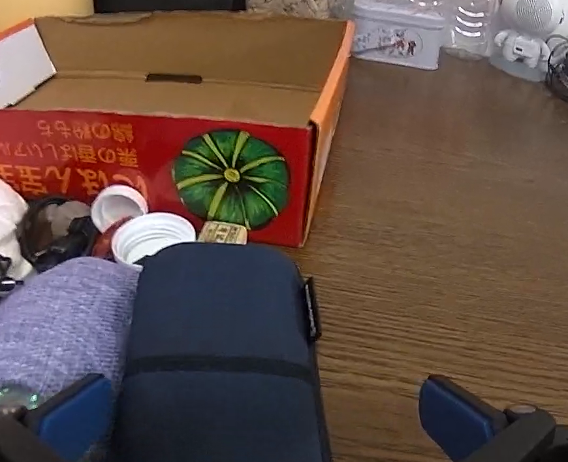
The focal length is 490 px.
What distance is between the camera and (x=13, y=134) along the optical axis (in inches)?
9.41

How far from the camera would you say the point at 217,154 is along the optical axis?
225mm

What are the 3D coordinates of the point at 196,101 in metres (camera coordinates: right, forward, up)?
(-0.075, 0.407, 0.113)

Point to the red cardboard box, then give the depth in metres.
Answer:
[111,158], 0.238 metres

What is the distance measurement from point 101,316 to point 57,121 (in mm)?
117

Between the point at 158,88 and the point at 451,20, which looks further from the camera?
the point at 451,20

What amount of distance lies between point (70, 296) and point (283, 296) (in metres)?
0.082

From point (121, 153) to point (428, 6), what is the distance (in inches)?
18.67

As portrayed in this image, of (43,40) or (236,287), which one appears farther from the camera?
(43,40)

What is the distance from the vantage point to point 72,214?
230 millimetres

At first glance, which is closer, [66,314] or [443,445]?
[443,445]

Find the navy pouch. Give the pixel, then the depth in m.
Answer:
[222,354], 0.161 m

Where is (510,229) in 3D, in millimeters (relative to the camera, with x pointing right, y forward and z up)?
(141, 280, 3)

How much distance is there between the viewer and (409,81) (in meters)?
0.480

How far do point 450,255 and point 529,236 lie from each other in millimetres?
66

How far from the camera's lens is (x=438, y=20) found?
1.608 feet

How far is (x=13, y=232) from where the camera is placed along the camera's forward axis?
0.227 m

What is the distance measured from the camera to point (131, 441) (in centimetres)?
13.4

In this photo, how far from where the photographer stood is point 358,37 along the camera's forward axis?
515 millimetres
